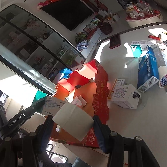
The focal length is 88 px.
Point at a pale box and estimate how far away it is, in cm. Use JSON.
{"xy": [73, 119], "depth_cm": 9.1}
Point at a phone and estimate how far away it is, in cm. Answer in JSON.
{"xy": [115, 41], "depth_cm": 42.6}
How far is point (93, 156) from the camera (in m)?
0.20
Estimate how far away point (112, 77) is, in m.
0.32
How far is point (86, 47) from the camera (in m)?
1.69
